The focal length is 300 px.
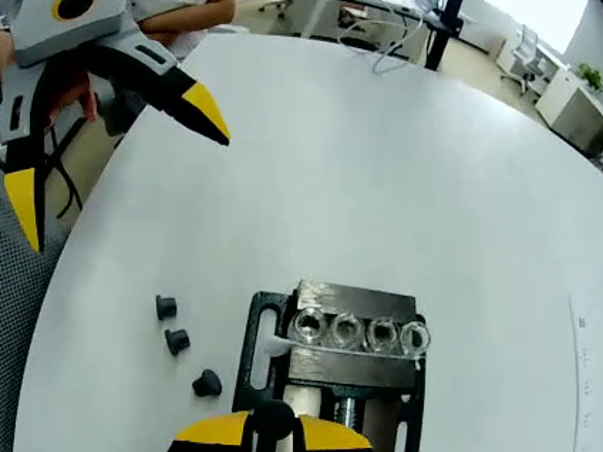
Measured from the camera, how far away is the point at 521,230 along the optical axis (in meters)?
0.298

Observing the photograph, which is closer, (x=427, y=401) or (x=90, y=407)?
(x=90, y=407)

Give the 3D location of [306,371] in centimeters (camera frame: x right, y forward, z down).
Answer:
(0.4, 14.8, 7.7)

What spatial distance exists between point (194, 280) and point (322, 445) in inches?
6.40

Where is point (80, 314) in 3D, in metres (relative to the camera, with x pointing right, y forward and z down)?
(-0.170, 0.180, 0.064)

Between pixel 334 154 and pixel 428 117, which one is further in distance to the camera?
pixel 428 117

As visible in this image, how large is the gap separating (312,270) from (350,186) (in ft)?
0.322

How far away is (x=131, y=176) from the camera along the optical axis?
0.260 metres

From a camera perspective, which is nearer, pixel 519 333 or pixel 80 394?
pixel 80 394

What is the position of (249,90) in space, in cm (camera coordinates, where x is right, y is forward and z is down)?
(-6.2, 36.1, -17.9)

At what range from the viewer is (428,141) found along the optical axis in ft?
1.160

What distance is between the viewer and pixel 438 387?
189mm

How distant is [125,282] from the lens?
20.1 cm

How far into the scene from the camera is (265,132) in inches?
12.33

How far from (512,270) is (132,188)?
1.281ft

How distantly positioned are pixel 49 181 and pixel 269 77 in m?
1.386

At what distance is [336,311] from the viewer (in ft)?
0.549

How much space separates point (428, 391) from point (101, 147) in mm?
1656

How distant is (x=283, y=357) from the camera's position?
164 mm

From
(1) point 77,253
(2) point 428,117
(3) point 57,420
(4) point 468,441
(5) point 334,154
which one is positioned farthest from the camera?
(2) point 428,117

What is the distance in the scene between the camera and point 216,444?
69 mm

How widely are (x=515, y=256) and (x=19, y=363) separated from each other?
521 mm

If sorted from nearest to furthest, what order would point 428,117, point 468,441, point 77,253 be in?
point 468,441 < point 77,253 < point 428,117
